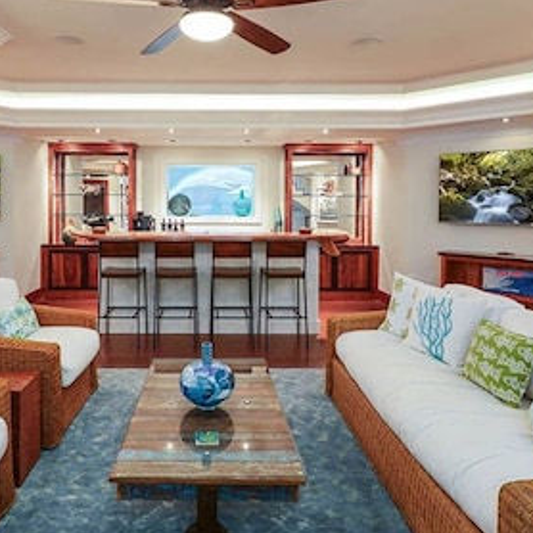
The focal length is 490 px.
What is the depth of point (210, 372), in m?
2.31
